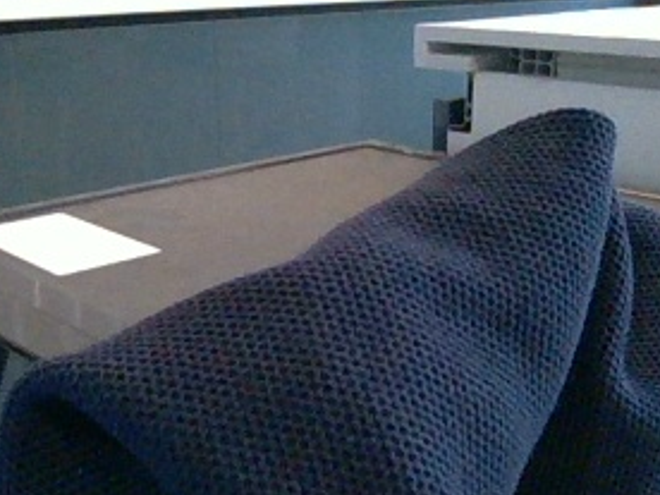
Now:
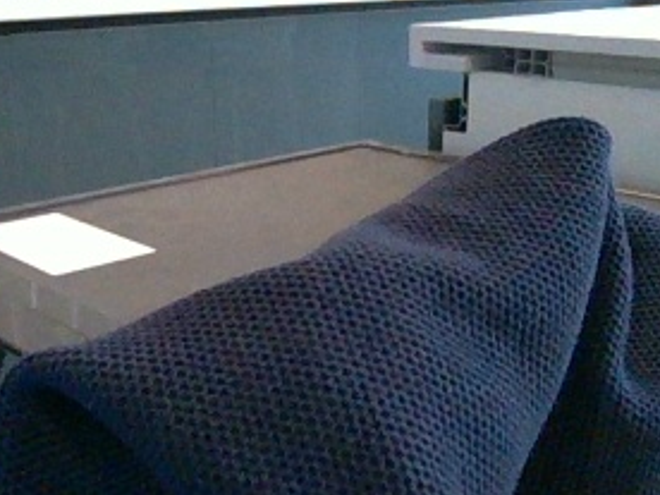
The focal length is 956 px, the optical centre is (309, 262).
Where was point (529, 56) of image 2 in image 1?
[534, 56]
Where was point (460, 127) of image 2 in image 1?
[464, 128]
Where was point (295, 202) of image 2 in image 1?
[299, 202]
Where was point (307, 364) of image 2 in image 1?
moved
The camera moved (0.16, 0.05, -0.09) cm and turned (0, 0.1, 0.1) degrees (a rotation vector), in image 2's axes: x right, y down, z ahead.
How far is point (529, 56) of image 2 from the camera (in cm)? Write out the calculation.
Match in image 1: (534, 56)
Lens distortion: small
Without the rotation = (534, 56) rotated by (0, -0.1, -0.1) degrees = (532, 56)
Disparity in x = 532 − 529 = 3 px, too small to triangulate
Estimated depth ≈ 88.1 cm
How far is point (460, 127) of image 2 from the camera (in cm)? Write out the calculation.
Match in image 1: (464, 128)
Lens distortion: small
Without the rotation = (464, 128) rotated by (0, -0.1, -0.1) degrees = (462, 128)
Disparity in x = 462 − 460 = 2 px, too small to triangulate
Estimated depth ≈ 94.5 cm
